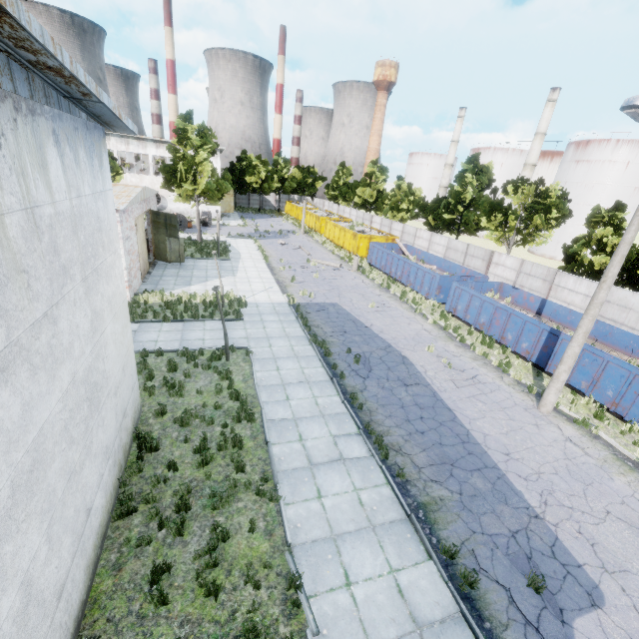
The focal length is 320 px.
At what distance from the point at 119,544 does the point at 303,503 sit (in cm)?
402

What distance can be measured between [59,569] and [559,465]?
12.9 m

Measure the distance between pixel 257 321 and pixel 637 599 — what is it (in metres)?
15.9

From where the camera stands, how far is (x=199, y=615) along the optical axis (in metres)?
5.82

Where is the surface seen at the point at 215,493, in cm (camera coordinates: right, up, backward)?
(-256, -428, -784)

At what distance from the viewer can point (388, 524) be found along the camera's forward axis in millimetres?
7801

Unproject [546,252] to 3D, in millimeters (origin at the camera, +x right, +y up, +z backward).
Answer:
(37280, 11061, -52438)

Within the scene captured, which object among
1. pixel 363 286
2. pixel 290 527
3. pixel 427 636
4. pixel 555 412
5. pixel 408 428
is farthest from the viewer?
pixel 363 286

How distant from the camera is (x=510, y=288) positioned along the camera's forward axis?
73.0 ft

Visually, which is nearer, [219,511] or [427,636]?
[427,636]

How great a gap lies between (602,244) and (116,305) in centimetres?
2917

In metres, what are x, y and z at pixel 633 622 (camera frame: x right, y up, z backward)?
(6.39, -6.16, -6.50)

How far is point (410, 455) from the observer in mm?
9914

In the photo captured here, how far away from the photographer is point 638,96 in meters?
8.05

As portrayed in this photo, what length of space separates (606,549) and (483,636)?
14.4 feet

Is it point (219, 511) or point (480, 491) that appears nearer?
point (219, 511)

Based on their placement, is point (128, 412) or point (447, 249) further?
point (447, 249)

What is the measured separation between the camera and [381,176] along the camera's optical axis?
50375 mm

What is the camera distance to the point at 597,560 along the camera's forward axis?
758 cm

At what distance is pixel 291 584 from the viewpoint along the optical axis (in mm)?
6258

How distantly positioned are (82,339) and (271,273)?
2109 cm

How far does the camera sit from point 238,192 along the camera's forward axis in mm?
68812

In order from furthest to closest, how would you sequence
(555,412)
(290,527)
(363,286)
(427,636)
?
1. (363,286)
2. (555,412)
3. (290,527)
4. (427,636)
